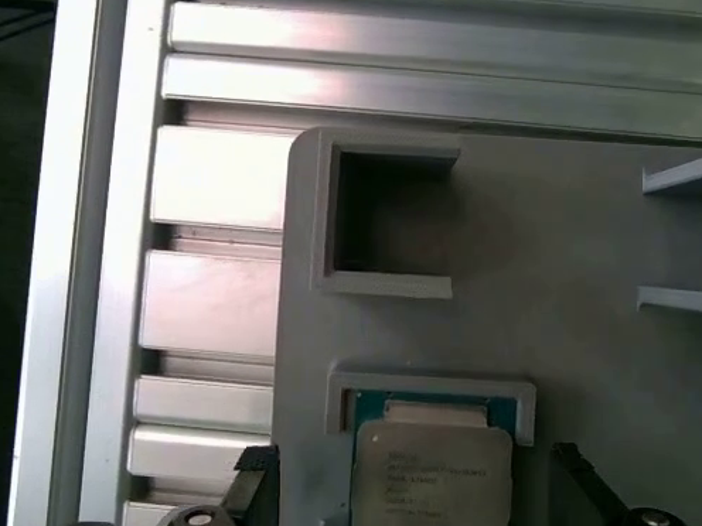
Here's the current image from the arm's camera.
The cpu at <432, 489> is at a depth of 154 mm.
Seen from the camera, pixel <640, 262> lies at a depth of 165 mm.
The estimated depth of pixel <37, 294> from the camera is 184 mm.
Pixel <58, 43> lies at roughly 182 mm from the camera.
